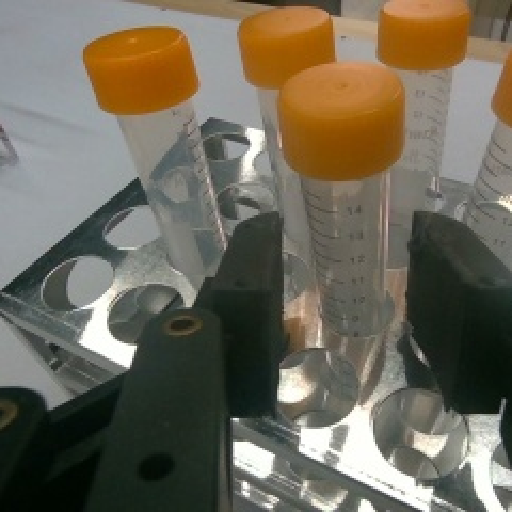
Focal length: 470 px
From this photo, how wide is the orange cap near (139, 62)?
0.020 m
